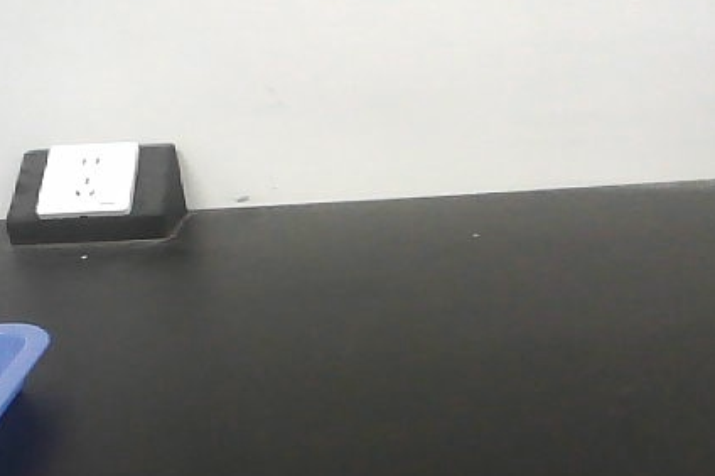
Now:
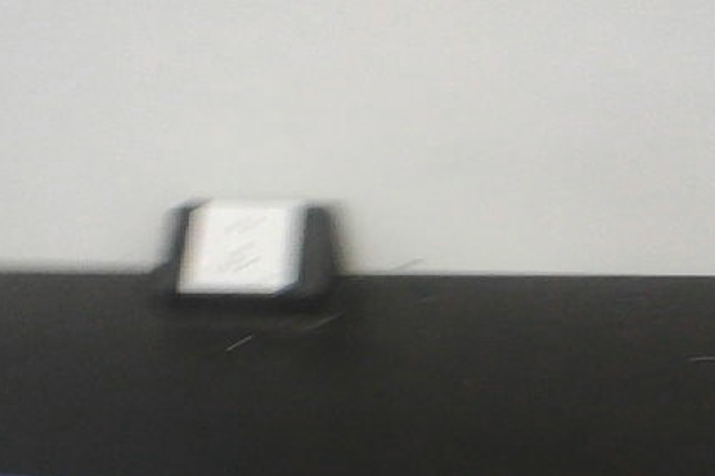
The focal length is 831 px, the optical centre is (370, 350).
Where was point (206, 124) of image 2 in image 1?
[56, 73]
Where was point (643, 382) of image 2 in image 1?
[436, 250]
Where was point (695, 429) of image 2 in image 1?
[473, 271]
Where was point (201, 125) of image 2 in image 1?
[51, 75]
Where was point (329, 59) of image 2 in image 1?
[164, 12]
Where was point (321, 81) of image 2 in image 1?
[157, 32]
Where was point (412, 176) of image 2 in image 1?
[243, 115]
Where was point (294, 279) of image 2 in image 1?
[137, 201]
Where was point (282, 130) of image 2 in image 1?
[125, 77]
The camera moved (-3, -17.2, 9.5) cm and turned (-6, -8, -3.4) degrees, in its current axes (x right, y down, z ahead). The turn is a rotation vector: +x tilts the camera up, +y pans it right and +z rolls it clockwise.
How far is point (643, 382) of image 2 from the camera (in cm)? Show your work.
Same point in image 1: (436, 250)
Lens distortion: small
Corrected for the turn = (436, 250) rotated by (6, 8, 3.4) degrees = (566, 165)
Shift in y = 165 - 382 = -217 px
Pixels from centre = 165 - 350 = -185 px
Depth = (focal length · move down - pixels from centre · move ahead) / shift = (831 · (-17.2) - (-185) · 9.5) / (-217) = (-14293.2 - (-1757.5)) / (-217) = -12535.7 / (-217) = 57.8 cm
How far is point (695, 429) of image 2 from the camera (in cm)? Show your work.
Same point in image 1: (473, 271)
Lens distortion: small
Corrected for the turn = (473, 271) rotated by (6, 8, 3.4) degrees = (604, 188)
Shift in y = 188 - 429 = -241 px
Pixels from centre = 188 - 350 = -162 px
Depth = (focal length · move down - pixels from centre · move ahead) / shift = (831 · (-17.2) - (-162) · 9.5) / (-241) = (-14293.2 - (-1539)) / (-241) = -12754.2 / (-241) = 52.9 cm
